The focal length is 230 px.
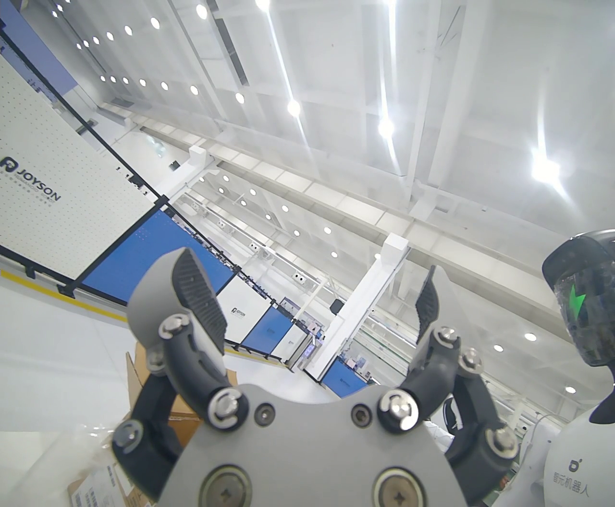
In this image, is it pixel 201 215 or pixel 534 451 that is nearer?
pixel 534 451

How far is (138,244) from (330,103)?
27.952ft

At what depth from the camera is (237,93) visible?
31.821ft

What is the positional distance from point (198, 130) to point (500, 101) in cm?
1365.4

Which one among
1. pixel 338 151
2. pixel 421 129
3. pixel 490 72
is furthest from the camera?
pixel 338 151

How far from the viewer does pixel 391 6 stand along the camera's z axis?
17.697 ft

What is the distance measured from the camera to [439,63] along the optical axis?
5.75 meters

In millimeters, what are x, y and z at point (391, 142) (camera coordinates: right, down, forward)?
(2720, -3957, 8083)

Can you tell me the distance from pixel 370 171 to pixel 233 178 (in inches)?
322.72

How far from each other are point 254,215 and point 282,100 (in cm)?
645.2

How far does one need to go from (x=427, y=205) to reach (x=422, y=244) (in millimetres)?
1582

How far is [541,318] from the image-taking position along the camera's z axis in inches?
284.33

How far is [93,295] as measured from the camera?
2066mm

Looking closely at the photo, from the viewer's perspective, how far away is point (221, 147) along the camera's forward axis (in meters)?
12.52

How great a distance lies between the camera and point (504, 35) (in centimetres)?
436.9

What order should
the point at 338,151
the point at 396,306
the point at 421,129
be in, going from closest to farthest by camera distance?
the point at 421,129 < the point at 338,151 < the point at 396,306

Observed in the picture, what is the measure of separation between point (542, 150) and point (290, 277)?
35.011 ft

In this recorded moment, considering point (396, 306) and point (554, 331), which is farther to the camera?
point (396, 306)

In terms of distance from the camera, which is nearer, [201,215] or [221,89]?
[221,89]

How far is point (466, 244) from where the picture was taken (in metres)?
8.13

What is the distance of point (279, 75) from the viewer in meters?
8.40

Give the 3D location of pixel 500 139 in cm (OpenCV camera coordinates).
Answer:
(507.5, -312.0, 595.8)

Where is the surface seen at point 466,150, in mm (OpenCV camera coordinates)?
(4573, -3108, 6732)
